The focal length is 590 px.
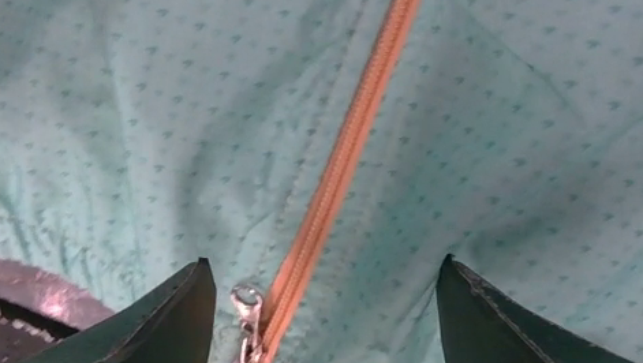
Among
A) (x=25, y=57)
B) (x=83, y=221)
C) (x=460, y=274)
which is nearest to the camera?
(x=460, y=274)

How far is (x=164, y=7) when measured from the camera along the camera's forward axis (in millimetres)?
150

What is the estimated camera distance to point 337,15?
157mm

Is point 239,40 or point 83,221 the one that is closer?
point 239,40

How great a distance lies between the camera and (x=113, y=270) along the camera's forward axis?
0.199 metres

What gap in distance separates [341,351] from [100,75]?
108 mm

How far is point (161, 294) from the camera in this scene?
11.4cm

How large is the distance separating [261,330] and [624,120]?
11.9 cm

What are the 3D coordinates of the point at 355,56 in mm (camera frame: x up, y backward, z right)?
(34, -161, 9)

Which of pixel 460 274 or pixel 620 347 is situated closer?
pixel 460 274

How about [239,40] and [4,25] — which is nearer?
[239,40]

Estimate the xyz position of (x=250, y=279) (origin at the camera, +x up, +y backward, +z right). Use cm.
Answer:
(-3.0, -18.3, -2.2)

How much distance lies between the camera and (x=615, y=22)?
14.0cm

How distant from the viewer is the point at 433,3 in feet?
0.493

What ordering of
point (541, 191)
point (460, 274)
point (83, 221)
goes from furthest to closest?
point (83, 221) → point (541, 191) → point (460, 274)

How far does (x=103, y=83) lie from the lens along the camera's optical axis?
17.3 cm

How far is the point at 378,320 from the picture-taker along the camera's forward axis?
0.174 m

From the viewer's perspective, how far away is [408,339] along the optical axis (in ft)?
0.573

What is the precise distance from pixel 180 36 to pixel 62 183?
71 millimetres

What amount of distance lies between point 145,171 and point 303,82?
0.049m

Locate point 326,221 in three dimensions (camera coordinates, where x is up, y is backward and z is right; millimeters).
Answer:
(-12, -170, 2)

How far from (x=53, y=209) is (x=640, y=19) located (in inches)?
7.12

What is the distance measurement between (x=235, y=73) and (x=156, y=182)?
0.037 metres
